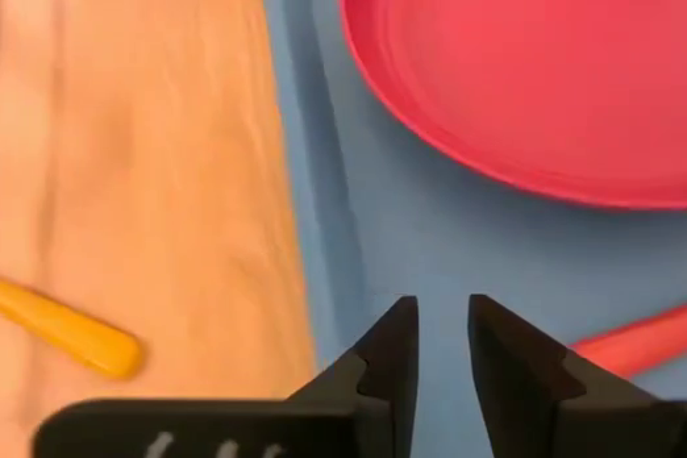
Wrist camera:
The side offset from the fingertips to the red handle at (644,344) works out to 8 centimetres right.
The distance between the lens and the tray at (416,229) is 19 centimetres.
In the gripper's forward direction, the gap from the tips to the red handle at (644,344) measures 3 centimetres.
